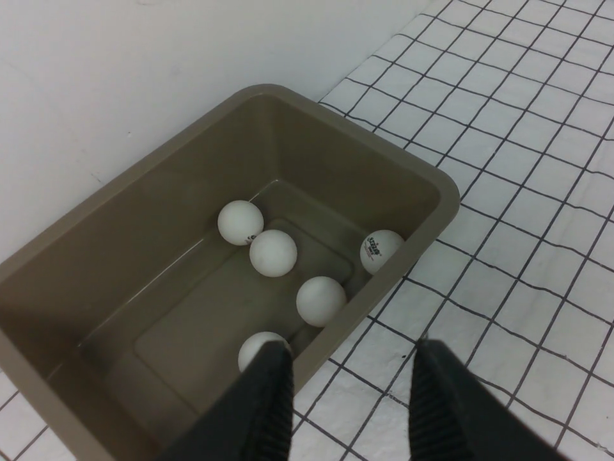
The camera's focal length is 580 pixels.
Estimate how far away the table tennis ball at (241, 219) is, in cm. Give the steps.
True size ≈ 3.9 cm
Edges: (223, 238), (255, 206)
Size in pixels = √((255 - 223)² + (238 - 206)²) = 45 px
Distance = focal length · true size / size in pixels = 580 · 3.9 / 45 = 50.3 cm
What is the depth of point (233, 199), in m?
0.543
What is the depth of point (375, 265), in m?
0.465
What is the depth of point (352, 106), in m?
0.626
